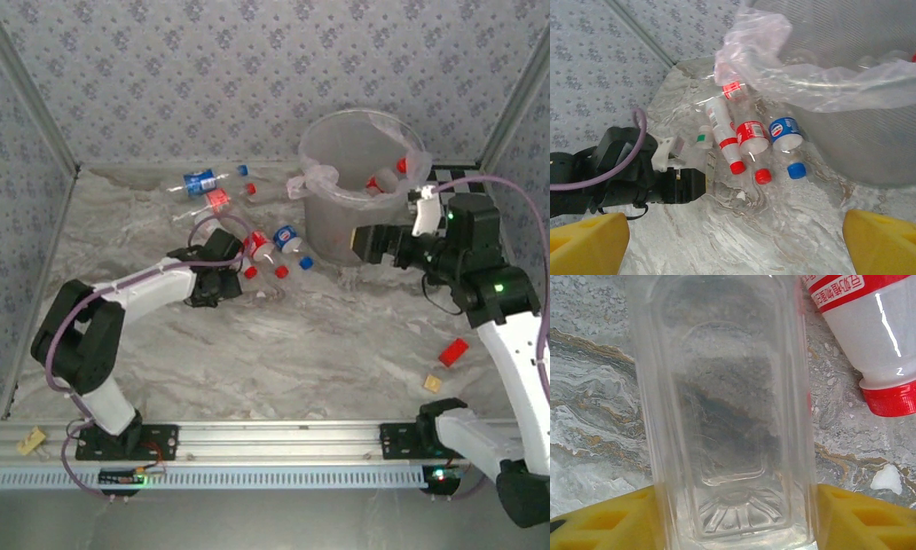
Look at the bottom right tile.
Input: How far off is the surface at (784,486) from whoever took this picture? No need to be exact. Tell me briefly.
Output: It's 13 centimetres away.
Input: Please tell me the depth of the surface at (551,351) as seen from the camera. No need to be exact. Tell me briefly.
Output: Estimated at 11 centimetres.
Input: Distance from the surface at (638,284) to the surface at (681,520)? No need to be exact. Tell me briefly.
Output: Close to 13 centimetres.
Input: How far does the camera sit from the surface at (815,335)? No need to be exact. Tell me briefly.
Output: About 13 centimetres.
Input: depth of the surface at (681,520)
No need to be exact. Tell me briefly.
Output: It's about 13 centimetres away.
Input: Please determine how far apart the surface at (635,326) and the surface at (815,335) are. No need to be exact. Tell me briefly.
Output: That's roughly 10 centimetres.
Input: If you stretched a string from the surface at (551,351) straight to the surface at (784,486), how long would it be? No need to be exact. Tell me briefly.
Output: Close to 14 centimetres.
